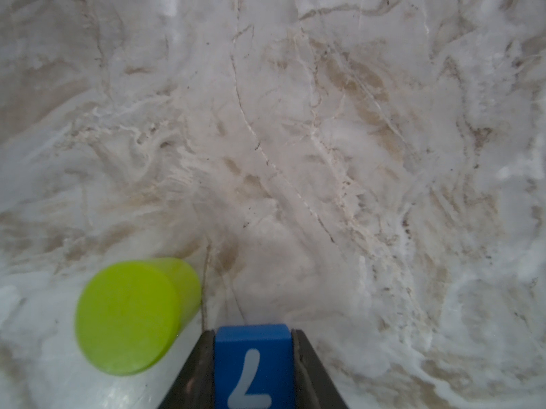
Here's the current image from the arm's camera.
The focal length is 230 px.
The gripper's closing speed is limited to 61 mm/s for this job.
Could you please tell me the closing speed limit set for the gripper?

The gripper's closing speed limit is 61 mm/s.

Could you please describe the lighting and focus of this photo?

Dim and slightly blurry

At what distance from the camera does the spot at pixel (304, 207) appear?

112 mm

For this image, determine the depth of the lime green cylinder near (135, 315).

63 mm

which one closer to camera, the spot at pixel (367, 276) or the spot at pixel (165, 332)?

the spot at pixel (165, 332)

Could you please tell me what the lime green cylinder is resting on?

The lime green cylinder is resting on a marble-patterned surface.

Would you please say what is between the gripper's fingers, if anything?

A blue block with a white mark on it is between the gripper's fingers.

